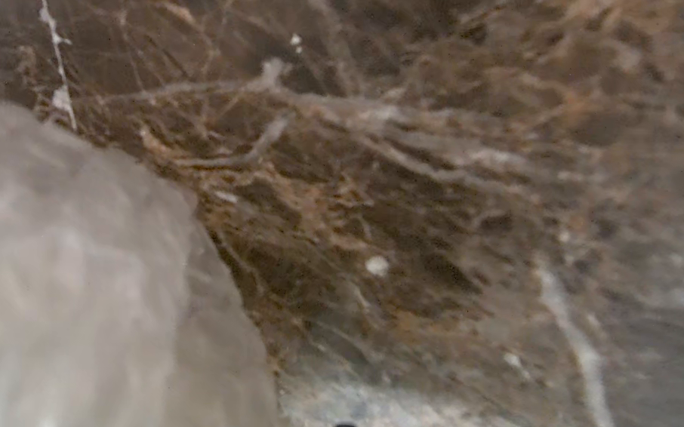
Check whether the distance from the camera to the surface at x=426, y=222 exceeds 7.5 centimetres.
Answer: yes
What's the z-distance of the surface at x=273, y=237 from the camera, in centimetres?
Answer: about 10.4 centimetres
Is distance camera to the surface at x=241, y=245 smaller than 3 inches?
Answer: no
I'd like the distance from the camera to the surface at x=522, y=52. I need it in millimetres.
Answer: about 84 millimetres
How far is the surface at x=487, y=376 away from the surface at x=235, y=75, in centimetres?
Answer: about 7.2 centimetres
